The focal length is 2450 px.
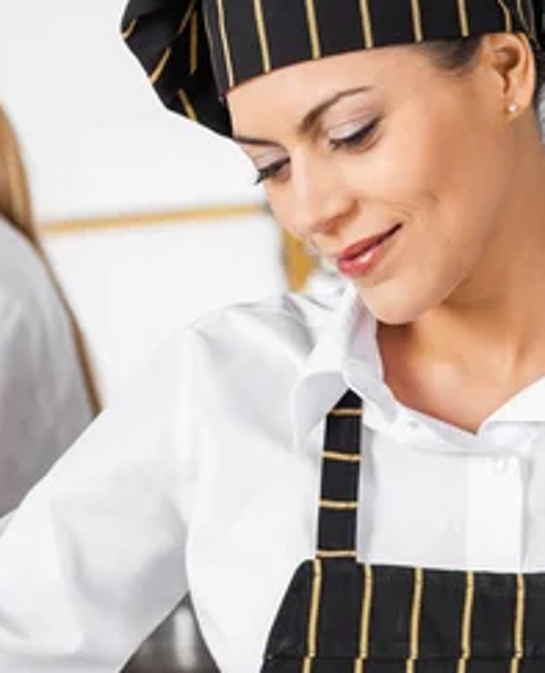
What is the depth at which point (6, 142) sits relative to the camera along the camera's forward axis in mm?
2527

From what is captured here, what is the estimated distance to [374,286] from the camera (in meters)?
1.58

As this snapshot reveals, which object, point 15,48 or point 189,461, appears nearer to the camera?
point 189,461

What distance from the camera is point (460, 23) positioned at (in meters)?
1.60

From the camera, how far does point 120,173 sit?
371 centimetres

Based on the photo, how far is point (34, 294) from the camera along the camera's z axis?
2.38 meters

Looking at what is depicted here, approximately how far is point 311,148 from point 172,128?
7.02 ft

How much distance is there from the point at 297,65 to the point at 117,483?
1.12 feet

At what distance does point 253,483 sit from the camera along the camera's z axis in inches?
66.9

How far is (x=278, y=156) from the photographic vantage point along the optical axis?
1584 mm

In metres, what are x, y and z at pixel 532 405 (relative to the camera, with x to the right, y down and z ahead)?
(0.18, 0.05, 1.66)

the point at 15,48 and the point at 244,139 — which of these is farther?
the point at 15,48

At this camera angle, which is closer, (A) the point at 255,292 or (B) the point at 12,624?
(B) the point at 12,624

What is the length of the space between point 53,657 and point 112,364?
6.69 ft

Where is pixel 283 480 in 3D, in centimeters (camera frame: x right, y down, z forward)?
(1, 10, 169)

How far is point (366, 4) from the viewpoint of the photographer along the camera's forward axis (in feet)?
5.15

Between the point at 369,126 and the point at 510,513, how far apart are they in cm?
28

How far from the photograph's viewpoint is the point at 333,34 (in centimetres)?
157

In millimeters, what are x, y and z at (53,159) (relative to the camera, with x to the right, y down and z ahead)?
(-333, -270, 3736)

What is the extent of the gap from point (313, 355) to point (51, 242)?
6.91ft

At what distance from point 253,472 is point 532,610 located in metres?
0.23
